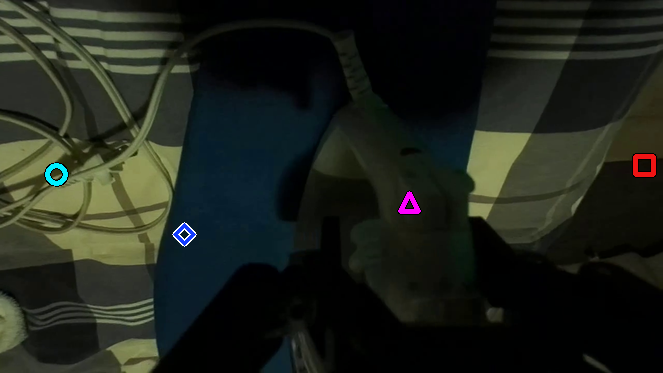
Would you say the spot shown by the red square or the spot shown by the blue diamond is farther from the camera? the spot shown by the red square
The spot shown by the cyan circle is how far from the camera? about 29.0 cm
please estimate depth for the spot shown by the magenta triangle about 14.8 cm
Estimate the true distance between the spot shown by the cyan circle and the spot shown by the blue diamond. about 10.8 cm
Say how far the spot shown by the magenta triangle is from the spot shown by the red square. about 156.6 cm
